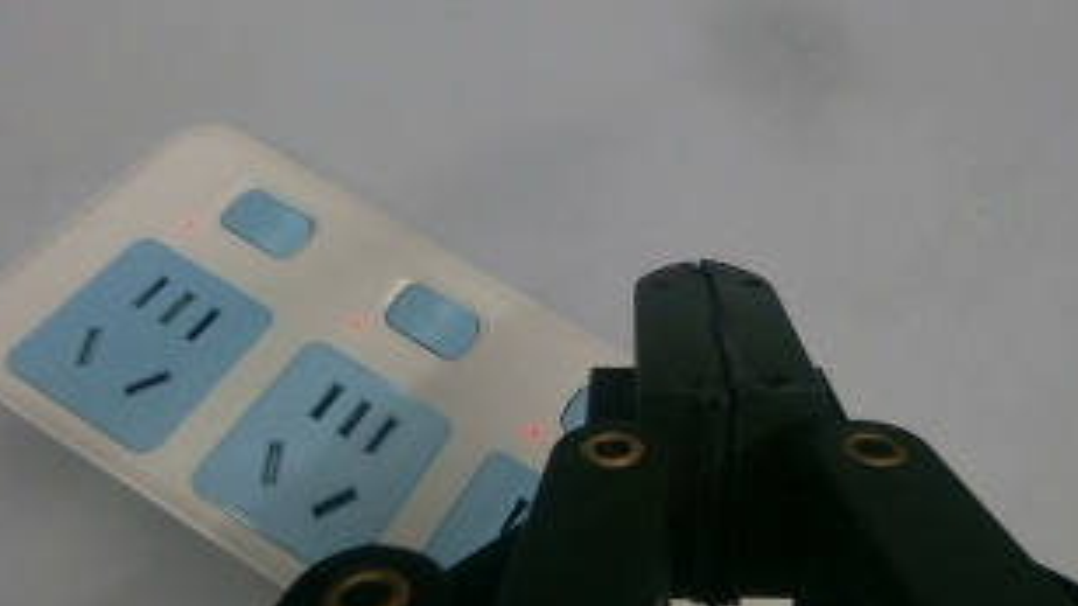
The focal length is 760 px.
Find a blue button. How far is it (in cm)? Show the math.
Position in the image: (264, 218)
Edge pixels: (234, 204), (304, 244)
Size in pixels = sqrt((304 - 234)^2 + (244 - 204)^2) = 81 px
Physical size: about 1.8 cm
Distance = focal length * physical size / size in pixels = 760 * 1.8 / 81 = 16.9 cm
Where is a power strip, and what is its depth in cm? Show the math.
Position in the image: (288, 369)
Edge pixels: (183, 520), (370, 208)
Size in pixels = sqrt((370 - 183)^2 + (520 - 208)^2) = 364 px
Physical size: about 7.0 cm
Distance = focal length * physical size / size in pixels = 760 * 7.0 / 364 = 14.6 cm
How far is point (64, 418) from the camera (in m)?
0.134
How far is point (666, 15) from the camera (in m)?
0.258
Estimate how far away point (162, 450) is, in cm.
13.4
